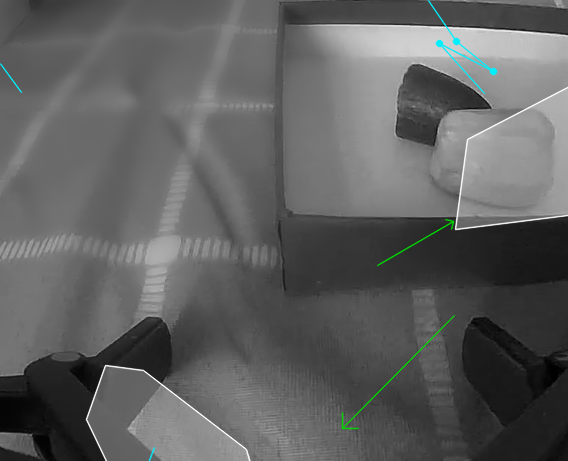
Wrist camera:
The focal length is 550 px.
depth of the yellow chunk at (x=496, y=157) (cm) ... 19.7
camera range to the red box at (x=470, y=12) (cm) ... 30.3
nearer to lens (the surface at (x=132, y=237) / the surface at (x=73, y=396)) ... surface at (x=73, y=396)
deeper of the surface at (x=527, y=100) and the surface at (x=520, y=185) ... surface at (x=527, y=100)
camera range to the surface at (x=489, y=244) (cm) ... 16.4
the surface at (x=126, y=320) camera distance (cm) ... 17.5
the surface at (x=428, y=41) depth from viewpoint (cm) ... 31.0
